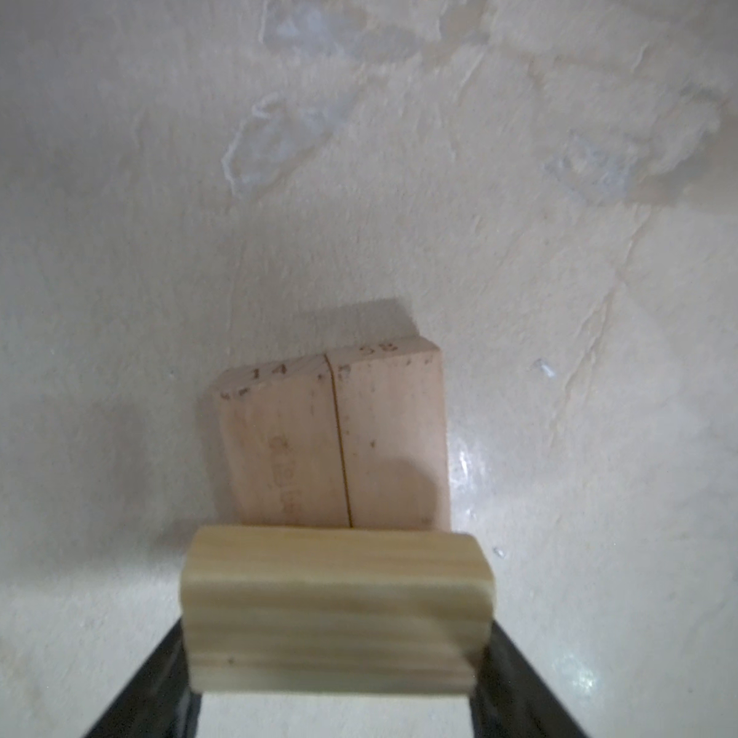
How far to the left or right of where the gripper is pointing is the pale wood bar located at 338,614?

Right 0.1 cm.

